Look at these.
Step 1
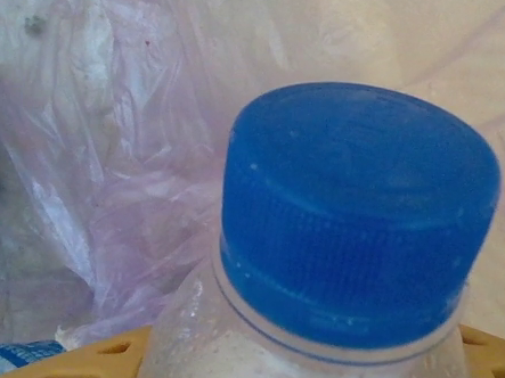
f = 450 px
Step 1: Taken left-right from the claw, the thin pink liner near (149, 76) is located 5 centimeters to the left.
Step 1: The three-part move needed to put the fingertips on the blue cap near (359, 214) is 1 centimeter to the right, 5 centimeters up and 3 centimeters back.
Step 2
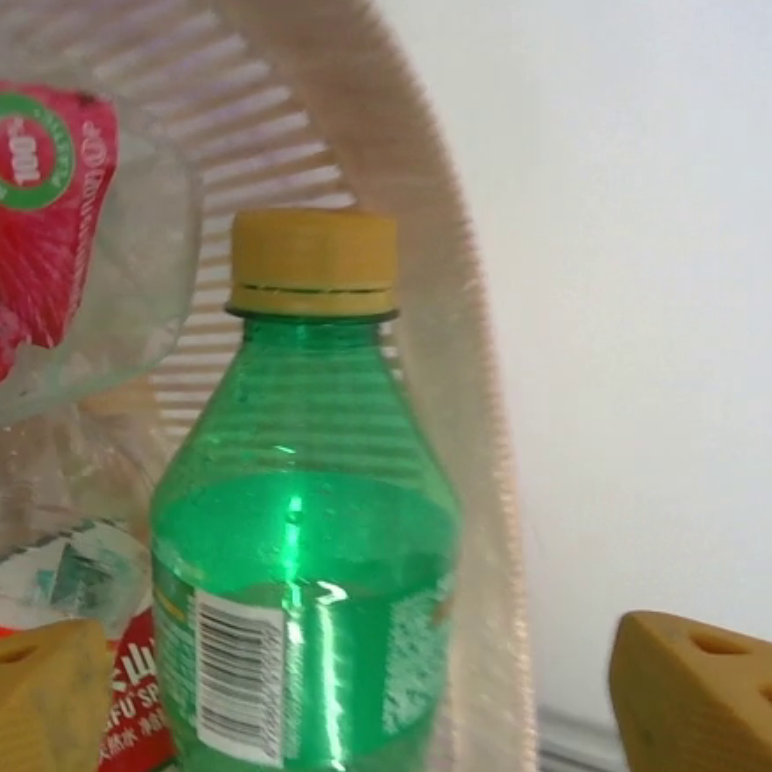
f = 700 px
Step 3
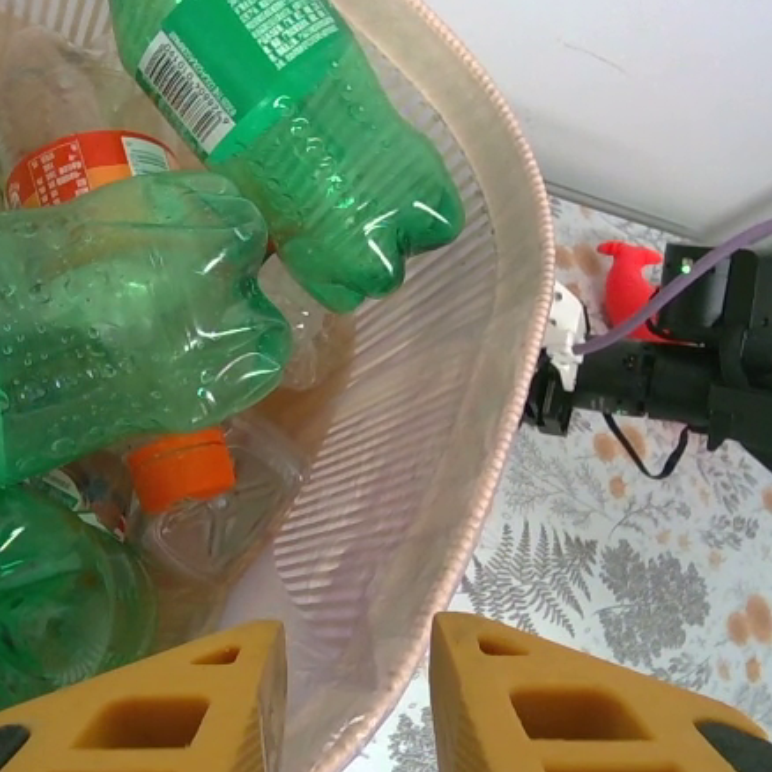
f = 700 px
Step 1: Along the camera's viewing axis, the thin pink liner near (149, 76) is 15 centimeters out.
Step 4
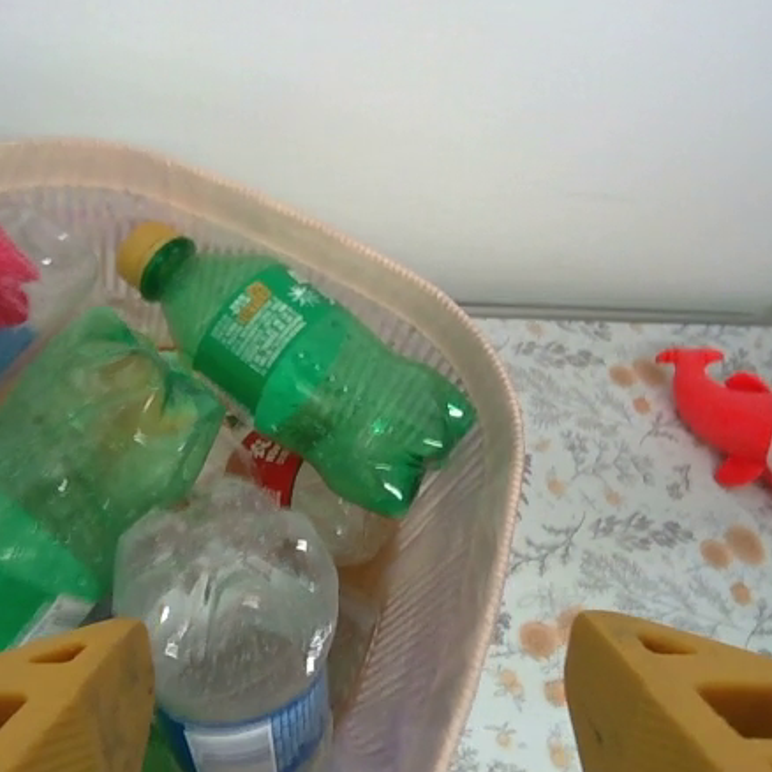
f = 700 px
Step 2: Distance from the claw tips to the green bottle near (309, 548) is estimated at 3 centimeters.
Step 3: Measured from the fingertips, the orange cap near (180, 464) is 12 centimeters away.
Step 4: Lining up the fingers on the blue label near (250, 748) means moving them 3 centimeters to the left and 11 centimeters down.
